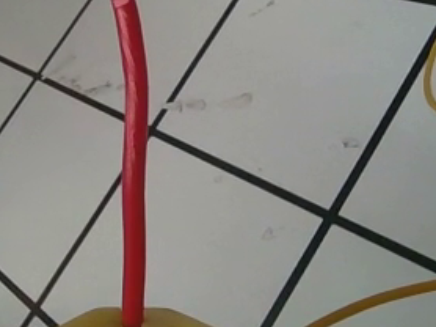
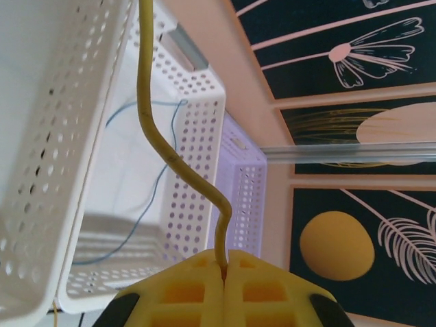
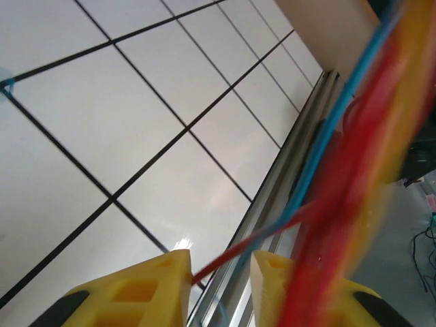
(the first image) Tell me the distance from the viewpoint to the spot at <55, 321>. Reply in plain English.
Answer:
The range from the camera to the spot at <55, 321> is 27.7 cm.
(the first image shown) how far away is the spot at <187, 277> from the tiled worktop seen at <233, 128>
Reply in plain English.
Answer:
The estimated distance from the spot at <187, 277> to the tiled worktop seen at <233, 128> is 6.9 cm.
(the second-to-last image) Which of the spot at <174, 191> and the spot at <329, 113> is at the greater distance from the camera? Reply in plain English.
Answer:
Of the spot at <174, 191> and the spot at <329, 113>, the more distant from the viewpoint is the spot at <329, 113>.
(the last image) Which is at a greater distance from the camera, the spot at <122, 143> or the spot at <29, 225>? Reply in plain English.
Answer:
Between the spot at <122, 143> and the spot at <29, 225>, the more distant from the lens is the spot at <122, 143>.
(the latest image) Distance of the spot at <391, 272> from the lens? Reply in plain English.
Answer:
Measured from the camera, the spot at <391, 272> is 42.0 cm away.
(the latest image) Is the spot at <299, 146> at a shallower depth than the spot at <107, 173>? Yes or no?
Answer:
no
